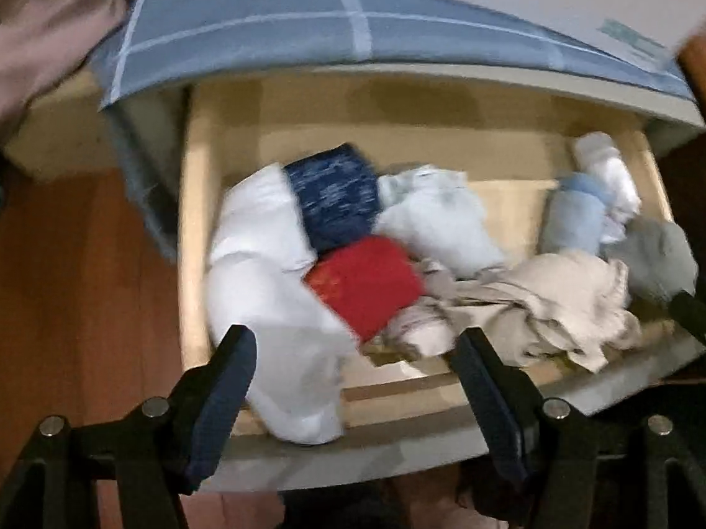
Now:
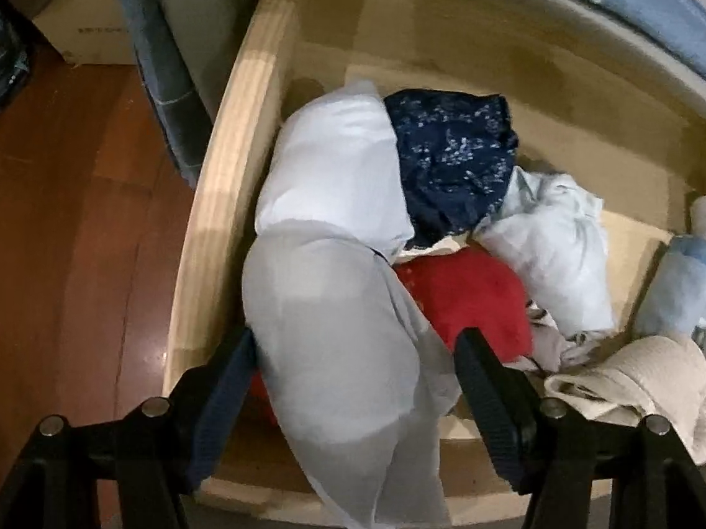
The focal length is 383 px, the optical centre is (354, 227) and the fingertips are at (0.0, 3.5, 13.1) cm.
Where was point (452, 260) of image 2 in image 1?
[348, 249]
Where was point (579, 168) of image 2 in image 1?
[453, 156]
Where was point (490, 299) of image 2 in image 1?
[379, 267]
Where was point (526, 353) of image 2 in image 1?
[423, 293]
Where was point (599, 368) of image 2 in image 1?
[483, 286]
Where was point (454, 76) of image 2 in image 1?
[333, 127]
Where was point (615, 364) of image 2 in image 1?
[499, 279]
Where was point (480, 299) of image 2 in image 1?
[370, 265]
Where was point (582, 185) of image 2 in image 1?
[444, 168]
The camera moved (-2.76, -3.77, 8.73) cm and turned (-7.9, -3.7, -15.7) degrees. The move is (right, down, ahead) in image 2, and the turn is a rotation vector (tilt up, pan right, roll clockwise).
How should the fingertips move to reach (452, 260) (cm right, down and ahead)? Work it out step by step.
Same point in image 1: (348, 249)
Lens distortion: small
With the camera's turn undone = (348, 249) rotated by (7.9, 3.7, 15.7) degrees = (374, 198)
Shift in x = 374 - 452 = -78 px
Pixels from centre = 374 - 354 = 20 px
Depth = (focal length * move right - pixels from centre * move ahead) / shift = (383 * (-2.76) - 20 * 8.73) / (-78) = (-1057.08 - 174.6) / (-78) = -1231.68 / (-78) = 15.8 cm
Right of the camera = (x - centre x) * depth / focal length = (452 - 354) * 15.8 / 383 = 4.0 cm
Down from the camera = (y - centre y) * depth / focal length = (260 - 227) * 15.8 / 383 = 1.4 cm
Offset = (right, down, depth) - fingertips = (4.0, 1.4, 15.8) - (0.0, 3.5, 13.1) = (4.0, -2.1, 2.7) cm
Is that point where the fingertips would close? no
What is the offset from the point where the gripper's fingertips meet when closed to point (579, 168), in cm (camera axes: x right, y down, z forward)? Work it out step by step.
Same point in image 1: (453, 156)
Lens distortion: too large to triangulate
Depth by eye: about 23.4 cm
Right of the camera: about 15.9 cm
Down from the camera: about -4.2 cm
Offset = (right, down, depth) - fingertips = (15.9, -4.2, 23.4) - (0.0, 3.5, 13.1) = (15.9, -7.7, 10.3) cm
Is that point where the fingertips would close? no
